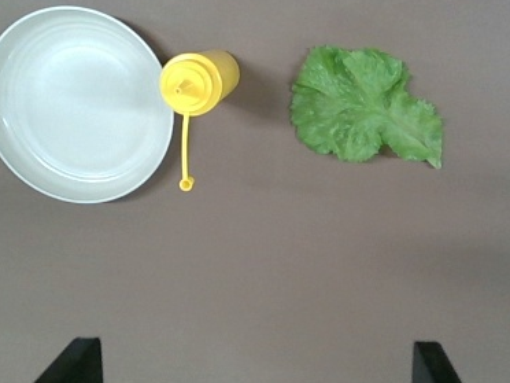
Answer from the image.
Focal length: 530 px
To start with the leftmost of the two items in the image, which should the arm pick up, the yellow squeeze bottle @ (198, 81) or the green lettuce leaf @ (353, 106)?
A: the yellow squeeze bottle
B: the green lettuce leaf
A
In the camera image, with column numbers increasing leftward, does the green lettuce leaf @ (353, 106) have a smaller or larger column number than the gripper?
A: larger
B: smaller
B
